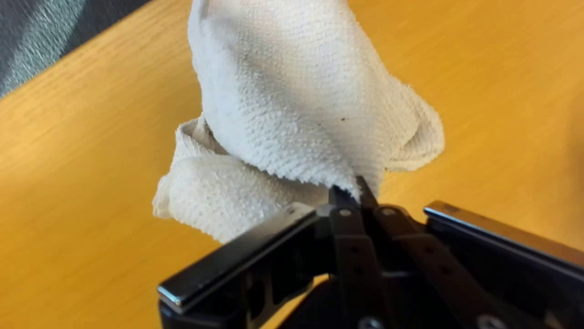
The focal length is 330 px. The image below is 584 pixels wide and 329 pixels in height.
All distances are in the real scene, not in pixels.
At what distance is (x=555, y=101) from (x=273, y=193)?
1.039 ft

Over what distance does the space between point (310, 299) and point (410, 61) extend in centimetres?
27.6

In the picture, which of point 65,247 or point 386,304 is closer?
point 386,304

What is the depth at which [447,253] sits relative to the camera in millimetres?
95

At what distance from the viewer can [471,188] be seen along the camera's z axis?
0.33 metres

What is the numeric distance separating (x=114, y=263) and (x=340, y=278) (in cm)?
29.6

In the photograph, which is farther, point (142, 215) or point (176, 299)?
point (142, 215)

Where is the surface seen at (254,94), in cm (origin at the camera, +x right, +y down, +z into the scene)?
(-1.8, -3.3, 15.7)

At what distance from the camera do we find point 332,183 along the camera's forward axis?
144 millimetres

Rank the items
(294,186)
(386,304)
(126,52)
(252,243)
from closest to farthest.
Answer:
(386,304), (252,243), (294,186), (126,52)

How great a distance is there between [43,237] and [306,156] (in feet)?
0.96

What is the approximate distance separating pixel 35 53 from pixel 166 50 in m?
0.99

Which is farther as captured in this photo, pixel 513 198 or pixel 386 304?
pixel 513 198

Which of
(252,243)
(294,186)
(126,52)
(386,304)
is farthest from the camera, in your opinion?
(126,52)

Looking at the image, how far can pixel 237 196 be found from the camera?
0.492ft

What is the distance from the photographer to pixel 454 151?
1.048ft

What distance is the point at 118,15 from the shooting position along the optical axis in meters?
1.00

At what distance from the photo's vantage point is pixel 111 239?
0.31 m

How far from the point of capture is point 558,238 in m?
0.34

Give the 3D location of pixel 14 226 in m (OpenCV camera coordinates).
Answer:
(-0.252, 0.056, 0.304)

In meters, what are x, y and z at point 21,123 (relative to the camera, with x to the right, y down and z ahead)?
(-0.238, -0.036, 0.295)

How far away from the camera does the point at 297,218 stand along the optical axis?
12.0 centimetres

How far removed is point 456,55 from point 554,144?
13.1 centimetres
